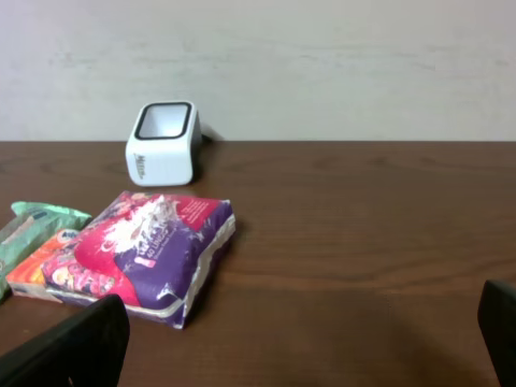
The left/right displacement of the purple pack relative to the tool tip is 4.8 inches left.
Only counting the approach direction, the purple pack is forward of the fingertip plane by 6.3 inches.
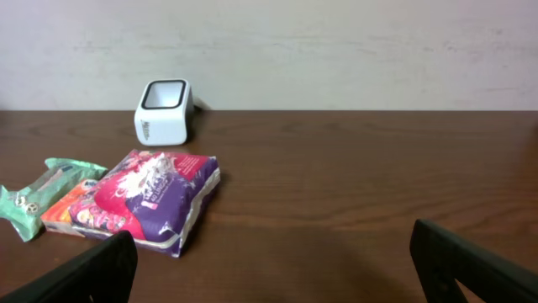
The left/right displacement of the purple pack at pixel (148, 200) relative to the tool tip is 4.8 inches left.
Only counting the approach direction, the purple pack at pixel (148, 200) is forward of the fingertip plane by 6.2 inches.
